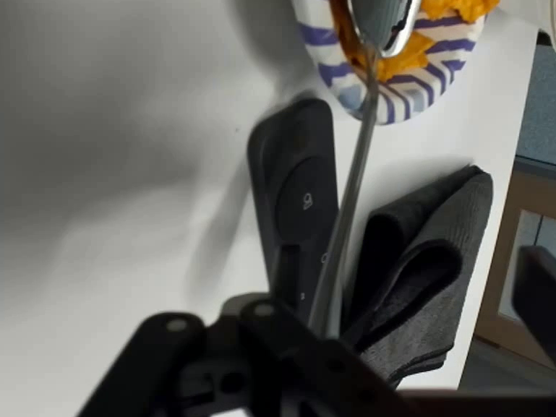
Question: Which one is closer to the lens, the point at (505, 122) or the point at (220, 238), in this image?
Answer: The point at (220, 238).

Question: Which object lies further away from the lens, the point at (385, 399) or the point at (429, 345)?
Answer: The point at (429, 345).

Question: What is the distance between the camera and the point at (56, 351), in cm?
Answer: About 16.9 centimetres.

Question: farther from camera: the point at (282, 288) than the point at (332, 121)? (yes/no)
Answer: No.

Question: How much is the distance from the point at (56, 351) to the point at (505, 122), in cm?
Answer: About 37.3 centimetres.

